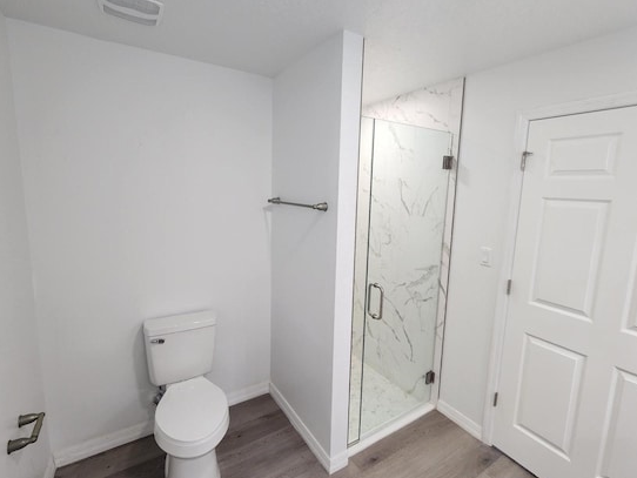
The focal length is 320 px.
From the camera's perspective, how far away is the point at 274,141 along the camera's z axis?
7.10 ft

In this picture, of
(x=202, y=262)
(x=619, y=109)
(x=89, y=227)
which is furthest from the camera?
(x=202, y=262)

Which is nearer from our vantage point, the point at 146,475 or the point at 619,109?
the point at 619,109

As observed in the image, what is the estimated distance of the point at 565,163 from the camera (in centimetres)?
153

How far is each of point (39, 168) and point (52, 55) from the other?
1.81 feet

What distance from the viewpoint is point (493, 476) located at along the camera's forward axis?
5.77ft

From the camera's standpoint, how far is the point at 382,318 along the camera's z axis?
86.7 inches

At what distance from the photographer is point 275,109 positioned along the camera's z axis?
6.96 feet

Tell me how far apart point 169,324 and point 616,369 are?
2283mm

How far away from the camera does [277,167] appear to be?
84.2 inches

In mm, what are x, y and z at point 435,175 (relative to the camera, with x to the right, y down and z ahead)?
(781, -424, 2071)

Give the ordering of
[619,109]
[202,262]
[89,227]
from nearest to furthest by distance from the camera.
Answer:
[619,109] < [89,227] < [202,262]

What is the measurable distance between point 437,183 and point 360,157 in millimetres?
706

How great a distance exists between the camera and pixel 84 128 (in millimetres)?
1653

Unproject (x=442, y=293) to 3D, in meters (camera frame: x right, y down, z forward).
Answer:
(0.87, 0.38, 2.20)

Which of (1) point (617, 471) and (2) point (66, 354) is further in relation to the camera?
(2) point (66, 354)

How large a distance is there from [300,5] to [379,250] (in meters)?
1.33

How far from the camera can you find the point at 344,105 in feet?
4.95

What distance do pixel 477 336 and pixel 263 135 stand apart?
193 cm

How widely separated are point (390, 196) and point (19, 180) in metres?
1.95

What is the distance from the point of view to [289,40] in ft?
5.19

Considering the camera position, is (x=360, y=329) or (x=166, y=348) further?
(x=360, y=329)

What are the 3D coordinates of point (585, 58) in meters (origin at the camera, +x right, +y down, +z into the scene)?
(1.26, -0.85, 1.43)
